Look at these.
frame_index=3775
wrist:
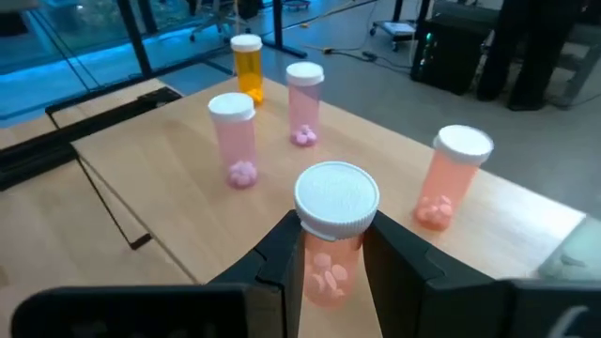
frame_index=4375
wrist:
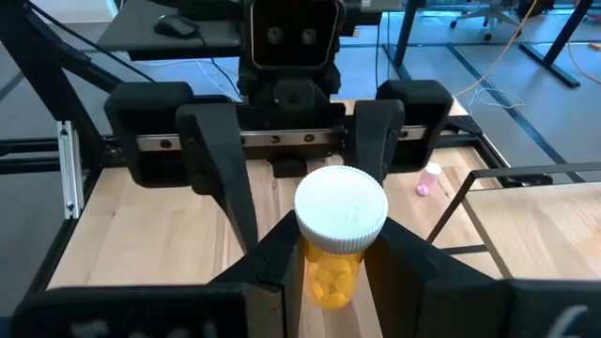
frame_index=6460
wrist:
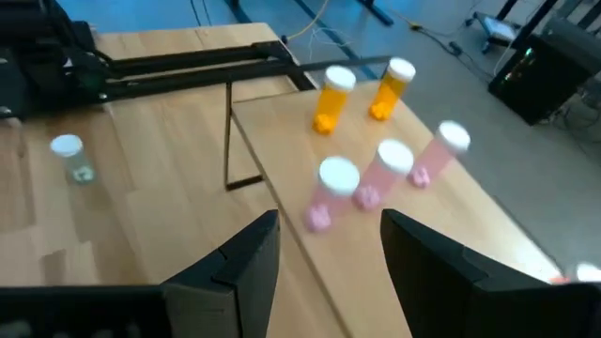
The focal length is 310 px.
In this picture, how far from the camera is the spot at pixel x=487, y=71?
The depth is 265.6 cm.
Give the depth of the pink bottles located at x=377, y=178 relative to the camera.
22.8 cm from the camera.
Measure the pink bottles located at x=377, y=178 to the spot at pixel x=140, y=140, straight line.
Around 35.3 cm.
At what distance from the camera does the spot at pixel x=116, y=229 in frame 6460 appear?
I'd say 34.5 cm.
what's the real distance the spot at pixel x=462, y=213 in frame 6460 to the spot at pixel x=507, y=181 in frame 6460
Approximately 188.4 cm.
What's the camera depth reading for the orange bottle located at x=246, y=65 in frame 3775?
I'd estimate 27.4 cm.
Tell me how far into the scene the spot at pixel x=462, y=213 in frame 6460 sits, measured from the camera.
Estimated at 27.5 cm.
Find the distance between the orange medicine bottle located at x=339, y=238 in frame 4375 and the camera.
It's roughly 7.7 cm from the lens.
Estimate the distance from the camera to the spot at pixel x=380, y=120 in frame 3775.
Depth: 213.5 cm.
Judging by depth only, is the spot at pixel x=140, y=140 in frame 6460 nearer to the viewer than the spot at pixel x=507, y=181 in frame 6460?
Yes
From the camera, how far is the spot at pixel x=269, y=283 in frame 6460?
That's 8.7 cm.
